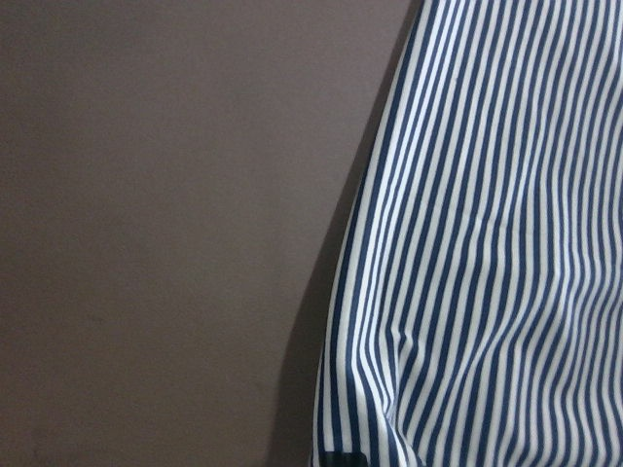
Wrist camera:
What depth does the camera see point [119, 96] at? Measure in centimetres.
Roughly 16.9 centimetres from the viewpoint.
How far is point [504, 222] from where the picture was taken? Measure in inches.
Point [504, 222] sits about 8.2 inches away.
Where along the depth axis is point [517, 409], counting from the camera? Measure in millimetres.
Roughly 197 millimetres.
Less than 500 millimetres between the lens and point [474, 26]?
yes
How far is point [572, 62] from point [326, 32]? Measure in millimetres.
It comes to 131 millimetres.
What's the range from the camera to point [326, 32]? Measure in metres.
It's about 0.194 metres away.
